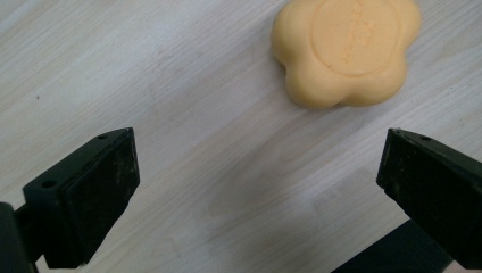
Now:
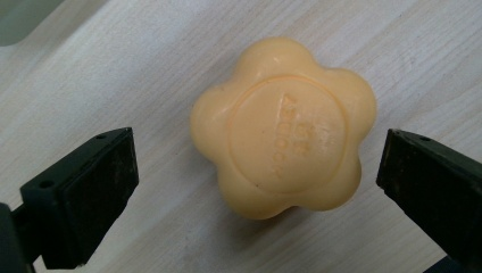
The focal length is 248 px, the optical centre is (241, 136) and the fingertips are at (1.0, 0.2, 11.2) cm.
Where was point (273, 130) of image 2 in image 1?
[345, 24]
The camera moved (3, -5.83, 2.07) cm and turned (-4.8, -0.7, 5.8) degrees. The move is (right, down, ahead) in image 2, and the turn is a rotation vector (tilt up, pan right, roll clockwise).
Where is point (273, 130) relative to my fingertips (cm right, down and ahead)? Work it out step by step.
Same point in image 1: (345, 24)
Lens distortion: small
With the camera's turn undone = (345, 24) rotated by (4.8, 0.7, -5.8) degrees = (340, -14)
Disparity in y = -14 − 130 = -144 px
Pixels from centre = -14 − 136 = -150 px
Depth = (focal length × move down − pixels from centre × move ahead) ÷ disparity = (248 × (-5.83) − (-150) × 2.07) ÷ (-144) = (-1445.84 − (-310.5)) ÷ (-144) = -1135.34 ÷ (-144) = 7.9 cm
Right of the camera = (x − centre x) × depth ÷ focal length = (273 − 241) × 7.9 ÷ 248 = 1.0 cm
Down from the camera = (y − centre y) × depth ÷ focal length = (130 − 136) × 7.9 ÷ 248 = -0.2 cm
Offset = (right, down, depth) − fingertips = (1.0, -0.2, 7.9) − (1.0, 0.2, 11.2) = (0.0, -0.4, -3.3) cm
Would the fingertips close on that exact spot? maybe
